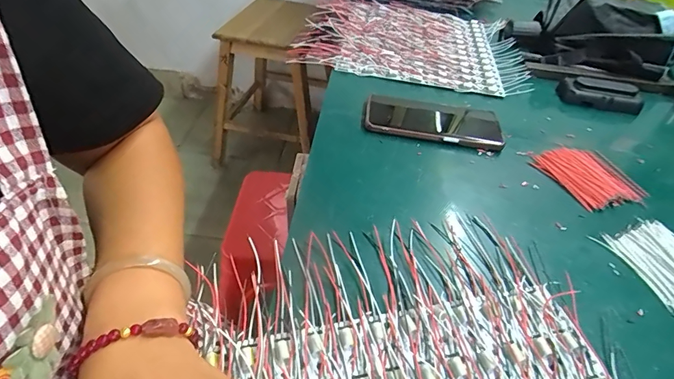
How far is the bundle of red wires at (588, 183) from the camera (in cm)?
44.1
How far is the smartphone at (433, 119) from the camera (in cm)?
49.6
